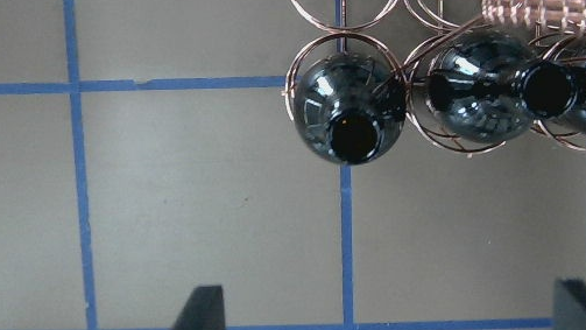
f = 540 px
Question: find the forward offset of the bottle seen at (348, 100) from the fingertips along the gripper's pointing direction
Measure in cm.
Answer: 10.2

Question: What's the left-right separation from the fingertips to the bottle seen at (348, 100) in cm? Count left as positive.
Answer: 1.1

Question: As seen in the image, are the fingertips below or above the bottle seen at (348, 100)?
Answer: below

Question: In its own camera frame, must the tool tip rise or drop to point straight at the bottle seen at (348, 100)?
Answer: up

